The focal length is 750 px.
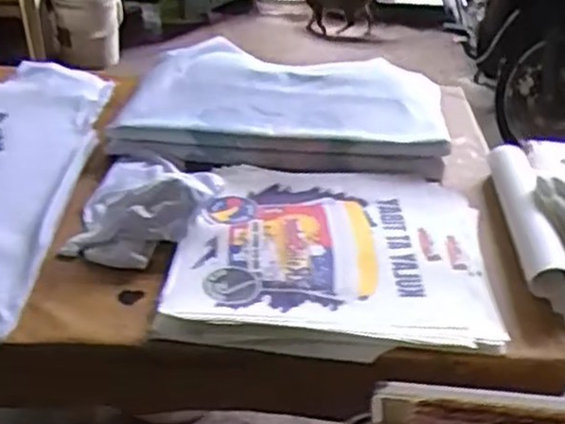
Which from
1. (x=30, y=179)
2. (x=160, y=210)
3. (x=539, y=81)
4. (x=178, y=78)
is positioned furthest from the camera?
(x=539, y=81)

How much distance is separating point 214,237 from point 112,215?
0.506ft

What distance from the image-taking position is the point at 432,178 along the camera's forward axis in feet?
3.853

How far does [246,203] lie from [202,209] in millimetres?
82

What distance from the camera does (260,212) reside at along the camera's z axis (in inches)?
42.91

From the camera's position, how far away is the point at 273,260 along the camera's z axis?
100.9cm

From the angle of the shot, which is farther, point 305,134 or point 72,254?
point 305,134

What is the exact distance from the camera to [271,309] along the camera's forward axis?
36.37 inches

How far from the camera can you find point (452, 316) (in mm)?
910

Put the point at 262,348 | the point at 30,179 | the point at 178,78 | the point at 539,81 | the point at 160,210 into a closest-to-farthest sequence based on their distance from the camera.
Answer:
1. the point at 262,348
2. the point at 160,210
3. the point at 30,179
4. the point at 178,78
5. the point at 539,81

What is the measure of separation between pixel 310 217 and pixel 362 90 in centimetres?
36.7

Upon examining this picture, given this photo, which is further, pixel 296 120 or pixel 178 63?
pixel 178 63

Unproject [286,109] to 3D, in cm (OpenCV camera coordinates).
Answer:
(0.7, -18.5, 135.1)

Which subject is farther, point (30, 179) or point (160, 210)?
point (30, 179)

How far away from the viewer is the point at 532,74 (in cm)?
259.7

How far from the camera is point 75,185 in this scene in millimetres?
1163

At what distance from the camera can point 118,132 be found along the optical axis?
4.039ft

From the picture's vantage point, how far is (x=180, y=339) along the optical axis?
88.5cm

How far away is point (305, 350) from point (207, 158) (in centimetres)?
45.1

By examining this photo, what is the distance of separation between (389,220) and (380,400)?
1.568 ft

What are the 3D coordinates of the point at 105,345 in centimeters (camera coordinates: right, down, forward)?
(-21.3, 16.1, 89.6)

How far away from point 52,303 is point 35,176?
30.3cm

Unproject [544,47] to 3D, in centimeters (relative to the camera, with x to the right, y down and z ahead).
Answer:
(86.5, -54.2, 250.4)
